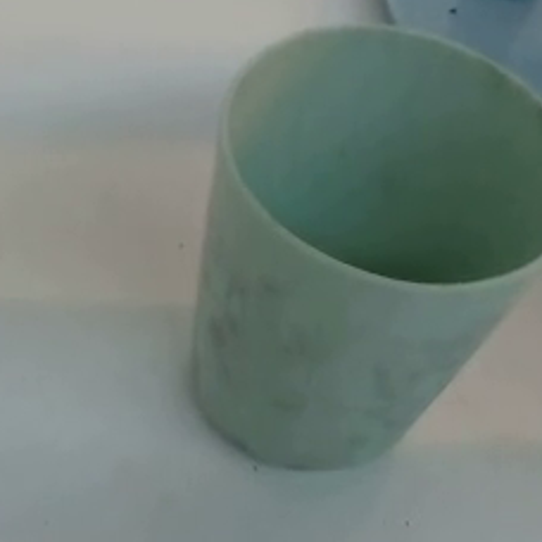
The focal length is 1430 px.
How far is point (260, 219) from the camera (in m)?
0.297
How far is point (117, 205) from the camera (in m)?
0.419
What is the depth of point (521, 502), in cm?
37.4
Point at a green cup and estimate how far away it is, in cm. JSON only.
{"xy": [376, 253], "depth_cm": 37.8}
